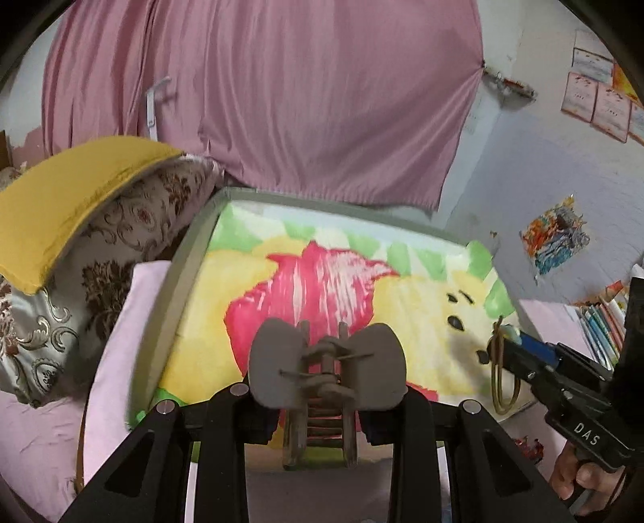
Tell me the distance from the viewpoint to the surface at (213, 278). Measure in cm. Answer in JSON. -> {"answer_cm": 19}
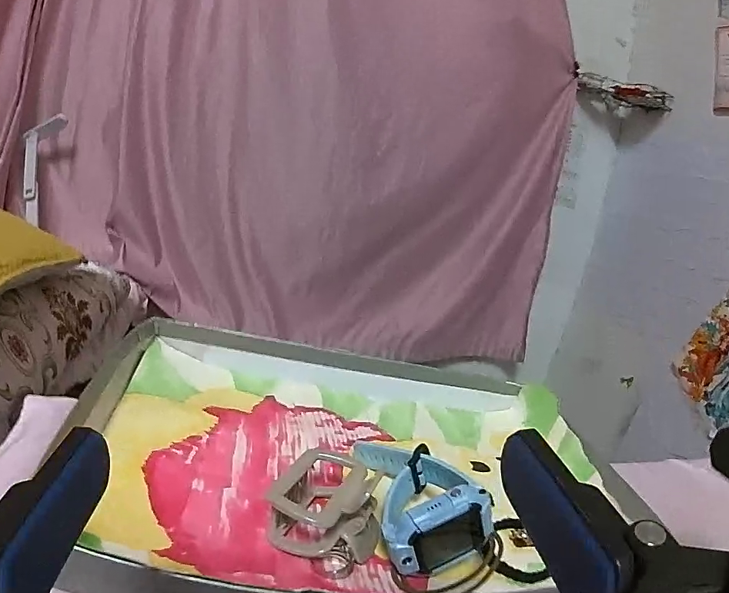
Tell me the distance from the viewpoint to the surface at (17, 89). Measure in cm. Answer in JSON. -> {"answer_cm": 97}
